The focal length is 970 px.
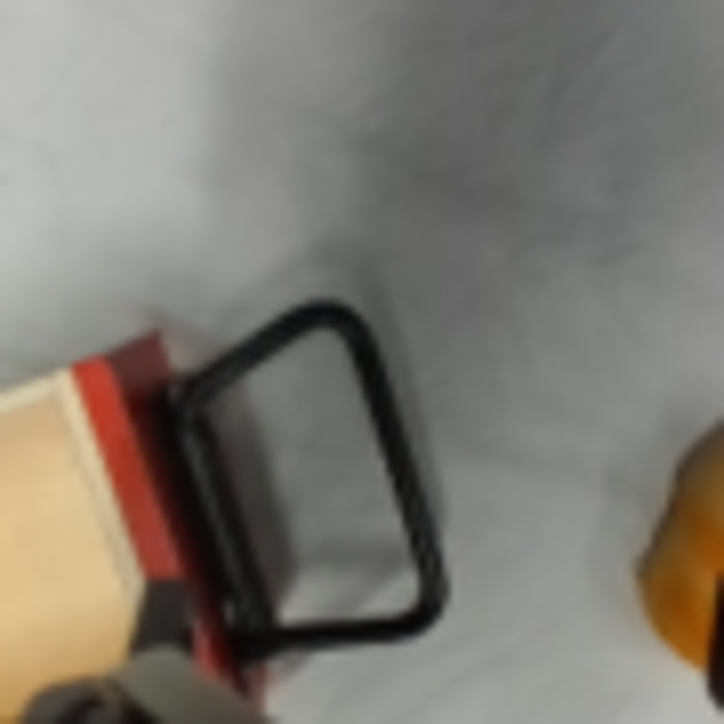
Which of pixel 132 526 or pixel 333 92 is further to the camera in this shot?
pixel 333 92

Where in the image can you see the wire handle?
[317, 486]

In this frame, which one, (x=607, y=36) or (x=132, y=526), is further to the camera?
(x=607, y=36)

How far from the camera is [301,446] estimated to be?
0.321 meters

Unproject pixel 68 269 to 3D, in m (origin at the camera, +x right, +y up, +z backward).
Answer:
(-0.095, 0.030, -0.311)

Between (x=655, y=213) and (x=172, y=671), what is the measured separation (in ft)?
0.846

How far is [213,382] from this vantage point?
0.950 ft

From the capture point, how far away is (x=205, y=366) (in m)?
0.289

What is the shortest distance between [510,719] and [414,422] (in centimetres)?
11.1

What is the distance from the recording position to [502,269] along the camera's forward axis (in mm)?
320

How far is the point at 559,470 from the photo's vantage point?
327mm

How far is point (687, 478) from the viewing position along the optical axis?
32.0 centimetres

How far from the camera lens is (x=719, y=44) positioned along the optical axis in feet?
1.045

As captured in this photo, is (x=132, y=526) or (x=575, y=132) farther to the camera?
(x=575, y=132)

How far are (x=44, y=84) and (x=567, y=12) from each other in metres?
0.161

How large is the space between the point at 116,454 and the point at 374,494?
0.110m

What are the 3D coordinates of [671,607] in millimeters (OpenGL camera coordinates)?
(97, -78, -311)

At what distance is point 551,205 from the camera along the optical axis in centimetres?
31.9
